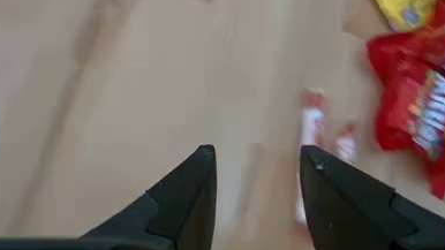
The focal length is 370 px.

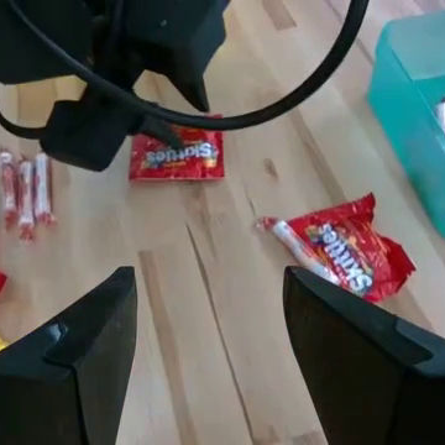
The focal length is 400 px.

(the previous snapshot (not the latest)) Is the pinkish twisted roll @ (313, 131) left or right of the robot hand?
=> right
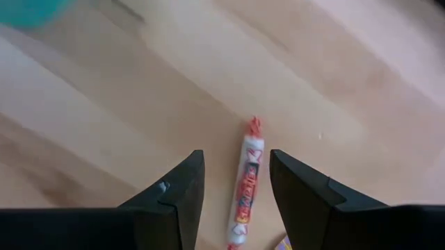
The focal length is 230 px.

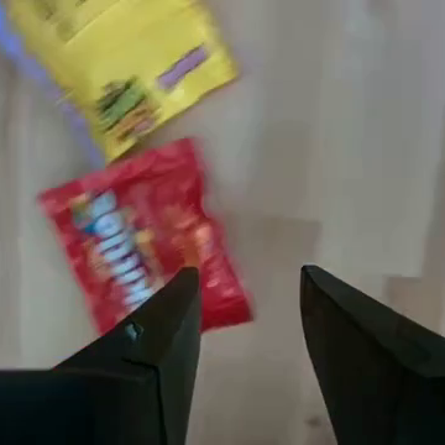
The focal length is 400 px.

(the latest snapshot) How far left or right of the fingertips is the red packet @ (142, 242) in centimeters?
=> 4.3 to the left
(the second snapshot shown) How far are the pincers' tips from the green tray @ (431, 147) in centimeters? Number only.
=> 25.8
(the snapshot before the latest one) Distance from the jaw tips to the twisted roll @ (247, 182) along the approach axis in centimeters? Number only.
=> 2.0
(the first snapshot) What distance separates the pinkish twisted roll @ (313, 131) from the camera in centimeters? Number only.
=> 21.1
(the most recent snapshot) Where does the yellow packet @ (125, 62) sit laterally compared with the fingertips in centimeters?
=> 4.6 to the left
